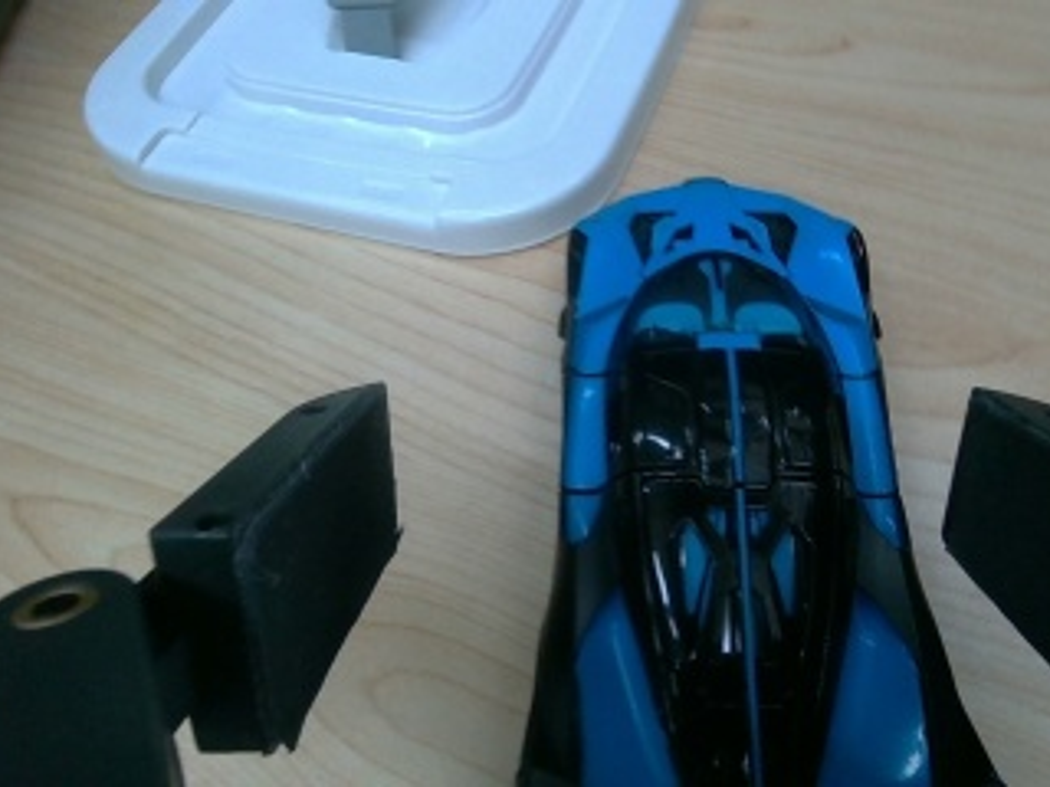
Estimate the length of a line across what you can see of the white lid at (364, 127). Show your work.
Actual span ≈ 16.2 cm
Endpoints: (90, 127), (641, 127)
Span in pixels = 641 - 90 = 551 px
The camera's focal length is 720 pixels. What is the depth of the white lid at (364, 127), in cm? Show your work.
Depth = focal length × actual span / span in pixels = 720 × 16.2 / 551 = 21.2 cm
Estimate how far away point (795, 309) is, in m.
0.144
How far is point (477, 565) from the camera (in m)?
0.149
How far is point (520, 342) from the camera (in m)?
0.177
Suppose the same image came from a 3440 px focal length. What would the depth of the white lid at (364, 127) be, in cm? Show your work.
Depth = focal length × actual span / span in pixels = 3440 × 16.2 / 551 = 101.1 cm
